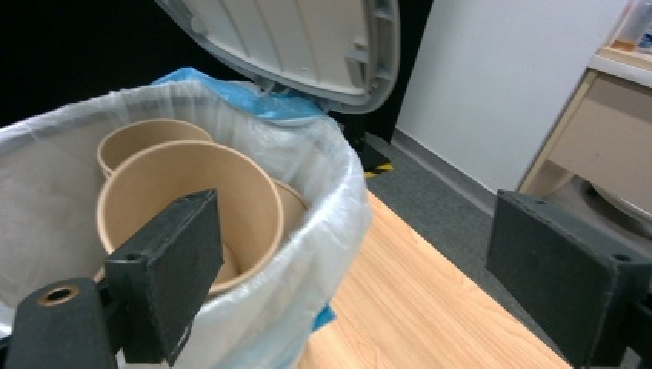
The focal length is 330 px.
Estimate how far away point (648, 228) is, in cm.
151.7
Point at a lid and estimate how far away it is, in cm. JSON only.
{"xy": [312, 46], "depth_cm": 20.0}
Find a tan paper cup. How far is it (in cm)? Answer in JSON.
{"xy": [145, 134], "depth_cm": 25.2}
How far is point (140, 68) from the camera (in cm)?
71.8
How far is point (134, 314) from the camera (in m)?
0.064
